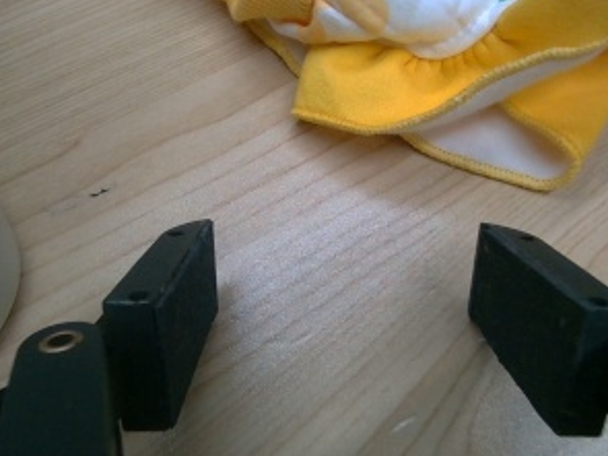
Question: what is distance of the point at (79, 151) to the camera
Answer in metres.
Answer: Approx. 0.129 metres

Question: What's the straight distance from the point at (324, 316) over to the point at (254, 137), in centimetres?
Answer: Approx. 5.8 centimetres

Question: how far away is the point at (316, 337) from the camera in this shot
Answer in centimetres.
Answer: Approx. 10.3 centimetres

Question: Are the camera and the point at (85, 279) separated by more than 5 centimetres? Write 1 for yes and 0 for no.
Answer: 1

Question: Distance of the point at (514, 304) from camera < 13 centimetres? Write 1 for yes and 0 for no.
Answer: 1

